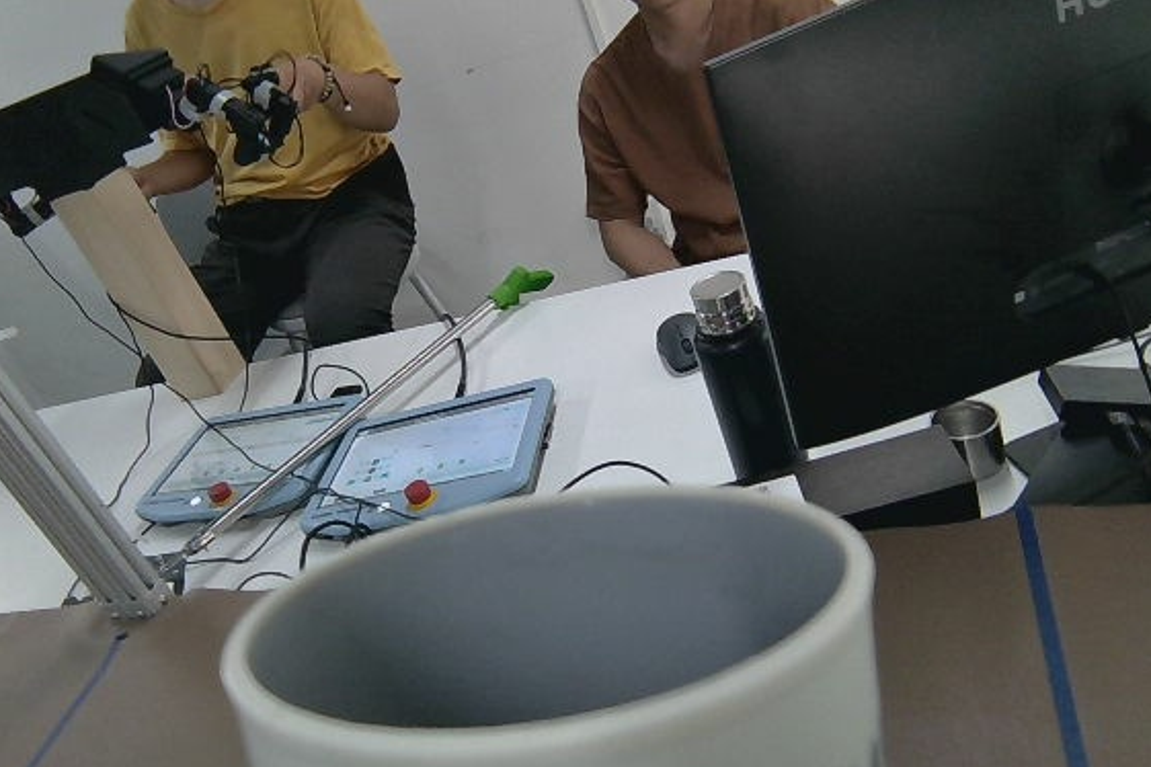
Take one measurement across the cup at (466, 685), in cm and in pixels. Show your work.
Real size: about 7.8 cm
Opposite edges: (226, 685), (877, 685)
Size in the image = 877 - 226 = 651 px
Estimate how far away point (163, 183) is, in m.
1.86
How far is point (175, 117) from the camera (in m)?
1.39
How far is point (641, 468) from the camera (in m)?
1.02
